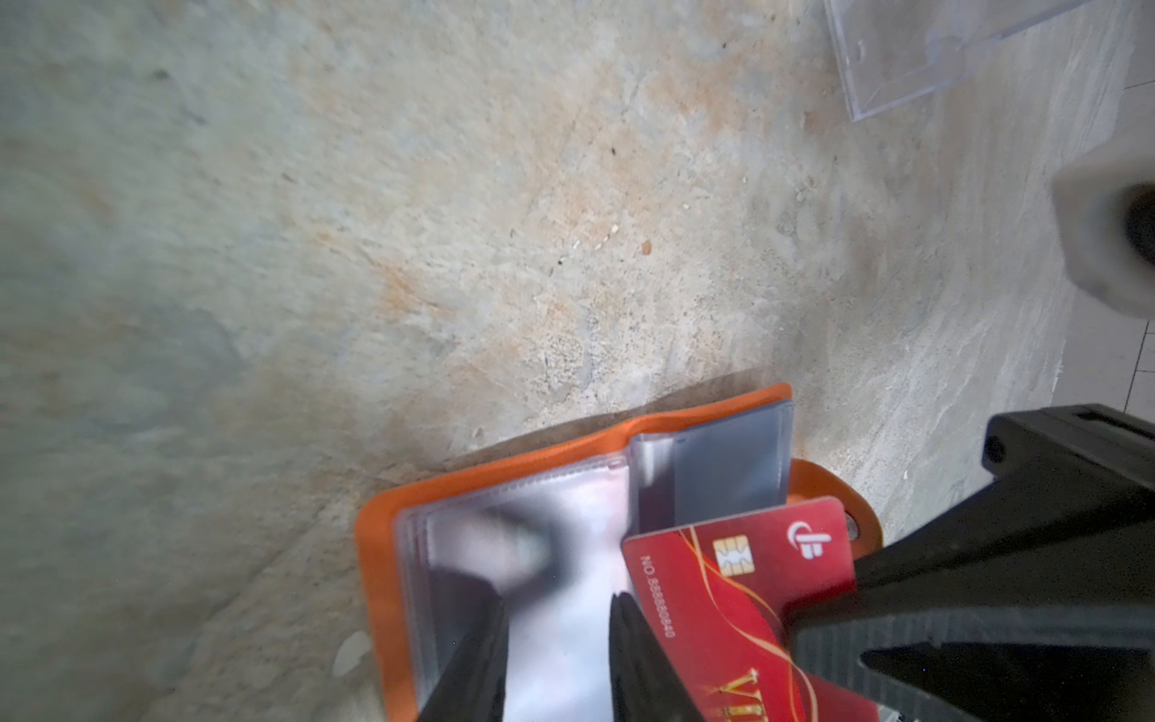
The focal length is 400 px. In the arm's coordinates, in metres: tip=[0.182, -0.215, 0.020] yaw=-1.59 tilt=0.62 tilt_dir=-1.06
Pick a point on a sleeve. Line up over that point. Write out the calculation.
Sleeve: pixel (563, 564)
Going straight down, the gripper lands at: (528, 589)
Gap right in the picture ≈ 0.011 m
Gap up in the picture ≈ 0.003 m
Picture right, in the arm's axes = (cos(yaw), sin(yaw)) = (cos(-1.59), sin(-1.59)) = (-0.019, -1.000)
Picture up, in the arm's axes = (-sin(yaw), cos(yaw)) = (1.000, -0.019)
Move = gap right × picture right + gap up × picture up = 0.011 × (-0.019, -1.000) + 0.003 × (1.000, -0.019) = (0.003, -0.011) m
Target = tip + move = (0.182, -0.215) + (0.003, -0.011) = (0.185, -0.226) m
Distance to move = √(0.003² + (-0.011)²) = 0.011 m
Lined up before moving (within 0.02 m)? 0.011 < 0.02, so yes
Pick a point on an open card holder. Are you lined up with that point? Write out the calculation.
Open card holder: pixel (377, 564)
Going straight down, the gripper lands at: (528, 589)
Gap right in the picture ≈ -0.034 m
Gap up in the picture ≈ 0.016 m
Picture right, in the arm's axes = (cos(yaw), sin(yaw)) = (cos(-1.59), sin(-1.59)) = (-0.019, -1.000)
Picture up, in the arm's axes = (-sin(yaw), cos(yaw)) = (1.000, -0.019)
Move = gap right × picture right + gap up × picture up = -0.034 × (-0.019, -1.000) + 0.016 × (1.000, -0.019) = (0.017, 0.034) m
Target = tip + move = (0.182, -0.215) + (0.017, 0.034) = (0.199, -0.181) m
Distance to move = √(0.017² + 0.034²) = 0.038 m
Lined up (within 0.02 m)? 0.038 ≥ 0.02, so no
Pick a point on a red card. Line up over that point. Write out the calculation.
Red card: pixel (738, 582)
Going straight down, the gripper lands at: (528, 589)
Gap right in the picture ≈ 0.050 m
Gap up in the picture ≈ -0.001 m
Picture right, in the arm's axes = (cos(yaw), sin(yaw)) = (cos(-1.59), sin(-1.59)) = (-0.019, -1.000)
Picture up, in the arm's axes = (-sin(yaw), cos(yaw)) = (1.000, -0.019)
Move = gap right × picture right + gap up × picture up = 0.050 × (-0.019, -1.000) + (-0.001) × (1.000, -0.019) = (-0.002, -0.050) m
Target = tip + move = (0.182, -0.215) + (-0.002, -0.050) = (0.180, -0.265) m
Distance to move = √((-0.002)² + (-0.050)²) = 0.050 m
Lined up before moving (within 0.02 m)? 0.050 ≥ 0.02, so no
